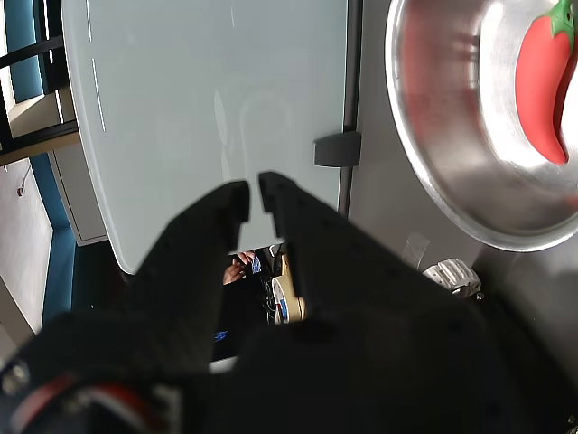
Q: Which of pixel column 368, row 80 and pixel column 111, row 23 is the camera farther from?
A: Pixel column 368, row 80 is deeper.
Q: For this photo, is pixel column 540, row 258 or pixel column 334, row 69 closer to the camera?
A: That's pixel column 540, row 258.
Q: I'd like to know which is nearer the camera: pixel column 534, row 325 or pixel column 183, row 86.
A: It looks like pixel column 534, row 325 is nearer.
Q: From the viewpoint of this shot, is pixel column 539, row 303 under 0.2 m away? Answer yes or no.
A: no
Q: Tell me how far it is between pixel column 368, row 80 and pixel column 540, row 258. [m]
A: Estimated: 0.310 m.
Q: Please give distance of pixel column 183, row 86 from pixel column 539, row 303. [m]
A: Straight line: 0.450 m.
